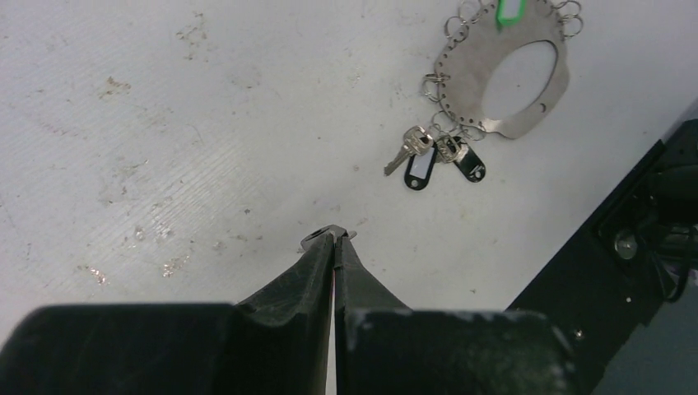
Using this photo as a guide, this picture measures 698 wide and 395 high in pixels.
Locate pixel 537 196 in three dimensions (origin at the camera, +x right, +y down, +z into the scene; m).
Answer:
(0.185, -0.006, 0.345)

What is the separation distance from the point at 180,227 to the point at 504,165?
0.942 feet

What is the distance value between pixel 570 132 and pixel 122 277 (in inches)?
16.54

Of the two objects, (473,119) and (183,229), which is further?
(473,119)

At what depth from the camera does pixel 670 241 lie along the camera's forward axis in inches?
15.09

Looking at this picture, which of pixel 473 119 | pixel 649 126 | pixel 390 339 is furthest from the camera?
pixel 649 126

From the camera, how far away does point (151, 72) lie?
0.845ft

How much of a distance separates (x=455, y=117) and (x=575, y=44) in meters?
0.169

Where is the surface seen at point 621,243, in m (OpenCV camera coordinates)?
(0.283, 0.043, 0.363)

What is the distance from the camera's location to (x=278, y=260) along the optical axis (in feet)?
0.913

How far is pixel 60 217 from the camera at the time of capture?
240 mm

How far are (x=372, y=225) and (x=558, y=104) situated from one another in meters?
0.232

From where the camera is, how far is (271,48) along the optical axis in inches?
11.07

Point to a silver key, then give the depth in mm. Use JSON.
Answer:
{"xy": [405, 151], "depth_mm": 307}

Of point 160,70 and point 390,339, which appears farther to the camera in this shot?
point 160,70

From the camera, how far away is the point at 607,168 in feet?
1.214

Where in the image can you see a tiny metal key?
(318,239)

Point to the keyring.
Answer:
[461,78]

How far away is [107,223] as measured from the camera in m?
0.247

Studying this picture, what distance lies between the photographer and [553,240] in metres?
0.349
